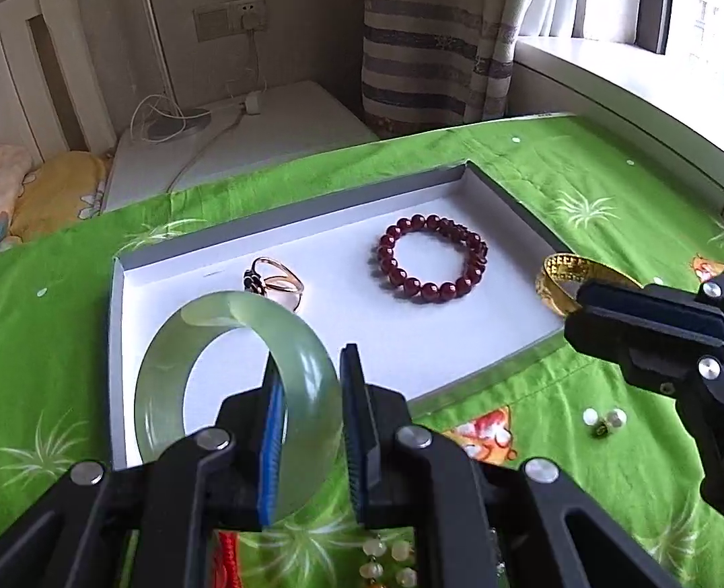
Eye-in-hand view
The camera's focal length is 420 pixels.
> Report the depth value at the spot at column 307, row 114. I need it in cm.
80.7cm or so.
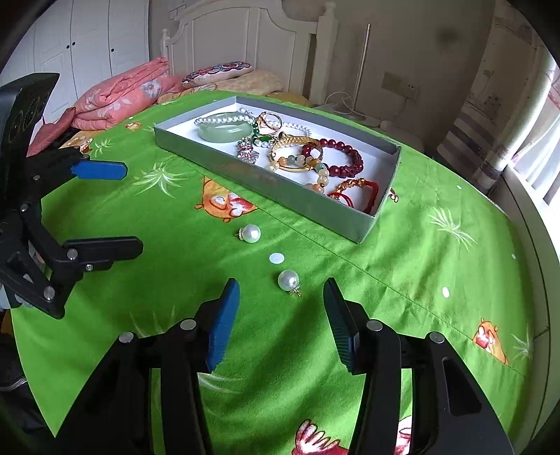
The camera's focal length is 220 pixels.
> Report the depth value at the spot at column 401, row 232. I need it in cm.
17.8cm or so.
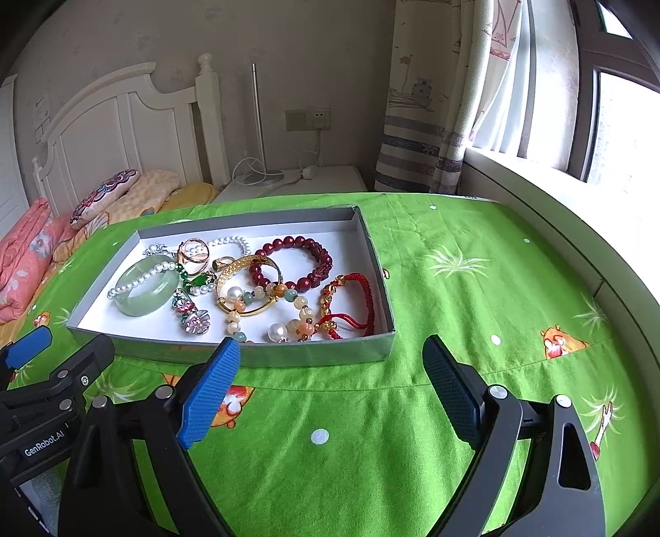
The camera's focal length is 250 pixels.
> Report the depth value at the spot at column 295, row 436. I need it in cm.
12.2cm or so.
